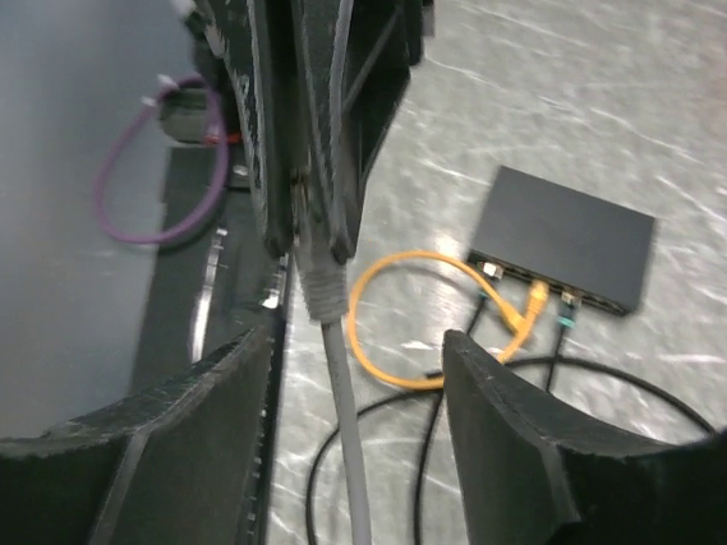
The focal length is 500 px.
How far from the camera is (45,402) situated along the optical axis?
1.382 ft

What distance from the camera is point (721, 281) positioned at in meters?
0.471

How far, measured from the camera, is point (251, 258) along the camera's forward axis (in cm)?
47.6

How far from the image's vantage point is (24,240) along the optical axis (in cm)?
48.0

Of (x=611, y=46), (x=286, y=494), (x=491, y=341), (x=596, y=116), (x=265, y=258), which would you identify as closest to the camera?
(x=286, y=494)

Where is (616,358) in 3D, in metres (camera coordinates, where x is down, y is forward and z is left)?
(0.076, 0.442, -0.226)

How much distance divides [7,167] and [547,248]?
53.9cm

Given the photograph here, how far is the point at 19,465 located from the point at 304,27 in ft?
0.352

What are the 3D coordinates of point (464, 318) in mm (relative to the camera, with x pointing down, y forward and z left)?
(42, 456, -92)

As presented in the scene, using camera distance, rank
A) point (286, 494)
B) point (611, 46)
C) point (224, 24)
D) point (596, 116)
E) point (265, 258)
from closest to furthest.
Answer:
point (224, 24) < point (286, 494) < point (265, 258) < point (596, 116) < point (611, 46)

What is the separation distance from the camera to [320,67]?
0.121m

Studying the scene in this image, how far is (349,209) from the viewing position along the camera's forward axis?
0.440ft

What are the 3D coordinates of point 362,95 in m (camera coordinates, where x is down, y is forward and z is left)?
(-0.057, 0.161, 0.000)

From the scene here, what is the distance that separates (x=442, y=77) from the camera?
568 mm

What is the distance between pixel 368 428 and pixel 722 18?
0.650 meters

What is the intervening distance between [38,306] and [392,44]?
0.435 meters

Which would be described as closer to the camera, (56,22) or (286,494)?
(286,494)

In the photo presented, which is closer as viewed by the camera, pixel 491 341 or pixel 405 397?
pixel 405 397

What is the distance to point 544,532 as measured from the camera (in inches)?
2.34

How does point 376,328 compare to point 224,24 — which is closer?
point 224,24

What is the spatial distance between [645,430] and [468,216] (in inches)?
9.72

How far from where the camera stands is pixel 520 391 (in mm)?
94
